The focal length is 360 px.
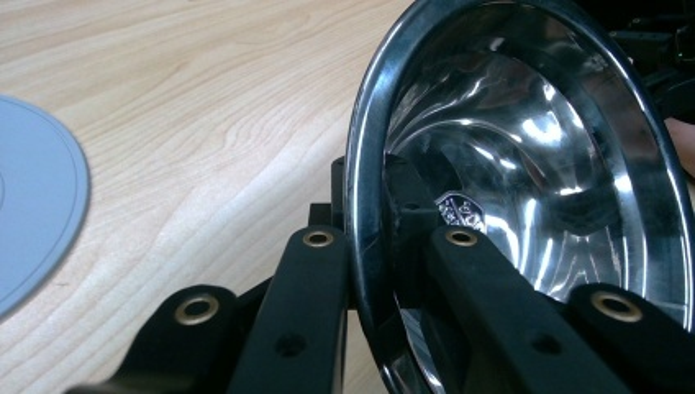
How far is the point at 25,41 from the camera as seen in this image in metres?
0.25

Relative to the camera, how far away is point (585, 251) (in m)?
0.17

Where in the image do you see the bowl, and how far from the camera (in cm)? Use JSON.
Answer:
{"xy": [531, 155], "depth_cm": 17.4}

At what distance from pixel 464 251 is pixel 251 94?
0.23 m

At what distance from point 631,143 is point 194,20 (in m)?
0.31

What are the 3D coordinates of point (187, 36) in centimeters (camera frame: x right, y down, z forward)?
(-12.8, -12.8, 28.2)

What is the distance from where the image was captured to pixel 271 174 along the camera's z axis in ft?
0.79

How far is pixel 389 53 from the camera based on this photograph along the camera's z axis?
95 mm

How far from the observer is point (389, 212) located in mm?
86

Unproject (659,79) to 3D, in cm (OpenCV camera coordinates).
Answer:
(24.6, -9.3, 27.8)

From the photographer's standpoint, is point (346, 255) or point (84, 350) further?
point (84, 350)

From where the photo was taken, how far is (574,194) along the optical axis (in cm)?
17.0

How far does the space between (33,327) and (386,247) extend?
19.3 centimetres

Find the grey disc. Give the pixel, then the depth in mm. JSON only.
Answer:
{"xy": [31, 222], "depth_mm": 193}

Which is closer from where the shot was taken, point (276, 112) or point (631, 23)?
point (276, 112)

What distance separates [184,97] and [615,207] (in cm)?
26.9

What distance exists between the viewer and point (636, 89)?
14.7 centimetres

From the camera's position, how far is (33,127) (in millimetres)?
219

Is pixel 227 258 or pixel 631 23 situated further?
pixel 631 23
